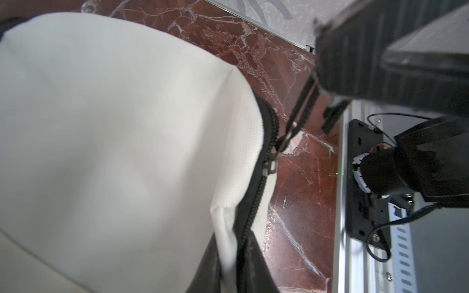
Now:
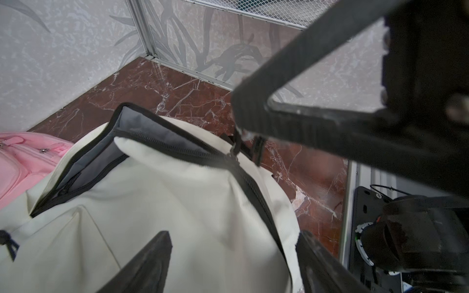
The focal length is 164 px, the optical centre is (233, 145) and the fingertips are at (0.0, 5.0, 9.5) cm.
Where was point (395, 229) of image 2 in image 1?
[424, 158]
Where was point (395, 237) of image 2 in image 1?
[423, 166]
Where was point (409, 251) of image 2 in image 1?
[443, 179]
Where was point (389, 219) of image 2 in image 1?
[420, 149]
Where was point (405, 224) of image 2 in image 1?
[441, 151]
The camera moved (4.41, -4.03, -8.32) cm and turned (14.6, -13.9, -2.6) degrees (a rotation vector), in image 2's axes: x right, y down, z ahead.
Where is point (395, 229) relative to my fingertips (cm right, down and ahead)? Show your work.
In image 1: (424, 158)
Lens distortion: small
Corrected for the turn = (424, 158) rotated by (-14.6, 13.9, 2.6) degrees = (582, 235)
Disparity in x = 582 - 395 = 187 px
Pixels from centre = 582 - 233 = 349 px
Depth = (focal length · move right - pixels from centre · move ahead) / disparity = (164 · 4.41 - 349 · (-8.32)) / 187 = (723.24 - (-2903.68)) / 187 = 3626.92 / 187 = 19.4 cm
Right of the camera ≈ 19.2 cm
Down from the camera ≈ 9.3 cm
Offset = (right, down, depth) - fingertips = (19.2, 9.3, 19.4) - (0.0, 5.0, 9.5) = (19.2, 4.3, 9.9) cm
Between the fingers? no
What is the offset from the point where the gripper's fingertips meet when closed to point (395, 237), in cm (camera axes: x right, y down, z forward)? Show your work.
In image 1: (423, 166)
Lens distortion: small
Corrected for the turn = (423, 166) rotated by (-14.6, 13.9, 2.6) degrees = (586, 248)
Disparity in x = 586 - 395 = 191 px
Pixels from centre = 586 - 233 = 353 px
Depth = (focal length · move right - pixels from centre · move ahead) / disparity = (164 · 4.41 - 353 · (-8.32)) / 191 = (723.24 - (-2936.96)) / 191 = 3660.2 / 191 = 19.2 cm
Right of the camera ≈ 19.0 cm
Down from the camera ≈ 10.0 cm
Offset = (right, down, depth) - fingertips = (19.0, 10.0, 19.2) - (0.0, 5.0, 9.5) = (19.0, 5.0, 9.7) cm
Between the fingers? no
